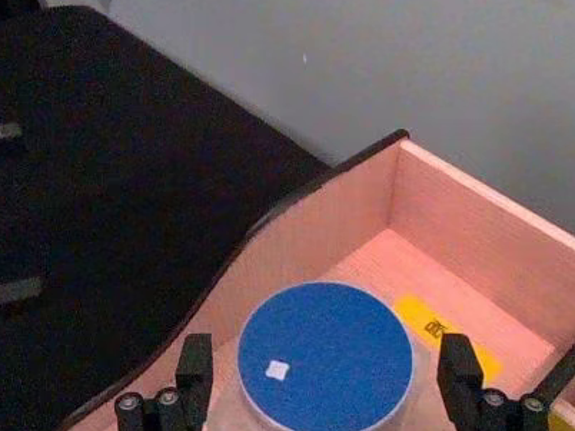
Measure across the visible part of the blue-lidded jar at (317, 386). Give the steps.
True span ≈ 5.0 cm
Opposite edges: (236, 363), (404, 412)
Apparent span = √((404 - 236)² + (412 - 363)²) = 175 px
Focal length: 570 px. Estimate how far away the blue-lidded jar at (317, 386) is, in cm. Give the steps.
Depth = focal length · true span / apparent span = 570 · 5.0 / 175 = 16.3 cm
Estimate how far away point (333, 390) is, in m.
0.157
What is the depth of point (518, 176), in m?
0.328
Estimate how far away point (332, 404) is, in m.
0.154
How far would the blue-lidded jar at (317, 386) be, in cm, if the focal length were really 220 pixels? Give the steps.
Depth = focal length · true span / apparent span = 220 · 5.0 / 175 = 6.3 cm
